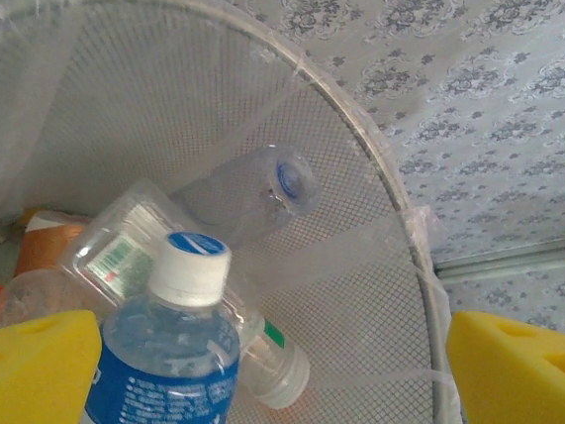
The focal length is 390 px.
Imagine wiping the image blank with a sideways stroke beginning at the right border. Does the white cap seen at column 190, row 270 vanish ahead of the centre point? no
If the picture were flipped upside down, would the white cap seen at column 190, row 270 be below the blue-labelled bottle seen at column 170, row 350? yes
